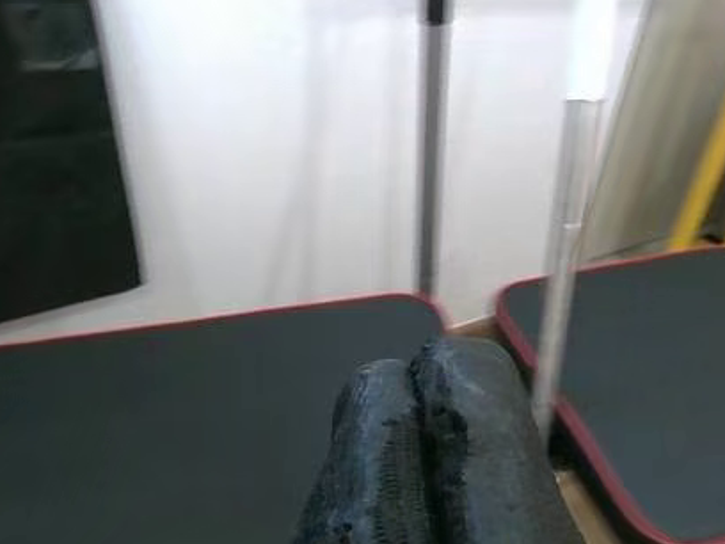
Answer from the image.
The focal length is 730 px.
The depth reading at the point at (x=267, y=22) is 74.1 cm.
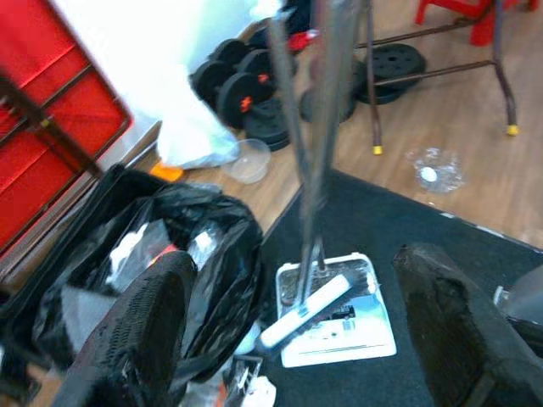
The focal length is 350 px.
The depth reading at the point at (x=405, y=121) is 112.7 cm.
